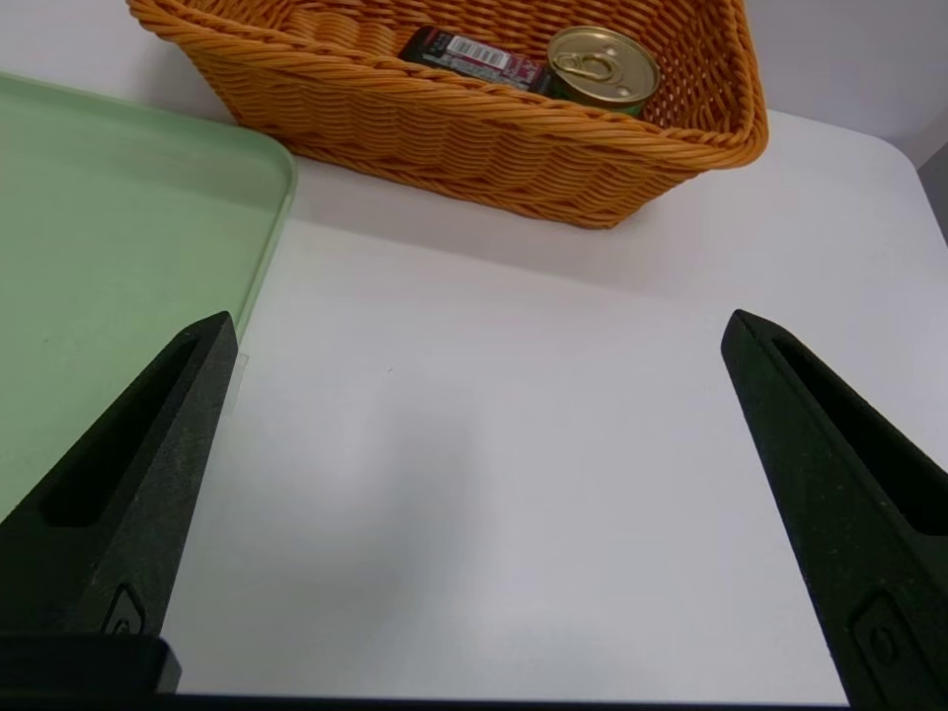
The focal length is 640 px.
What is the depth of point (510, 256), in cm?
34.1
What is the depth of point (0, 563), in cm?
6.7
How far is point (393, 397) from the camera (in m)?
0.285
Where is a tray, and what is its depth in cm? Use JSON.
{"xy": [33, 220], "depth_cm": 30.1}
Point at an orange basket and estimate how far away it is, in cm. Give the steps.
Location: (541, 156)
Edges: (232, 113), (765, 113)
Size in the image = 765 − 232 = 533 px
Real size ≈ 25.9 cm
Distance from the camera = focal length × real size / size in the image = 640 × 25.9 / 533 = 31.1 cm
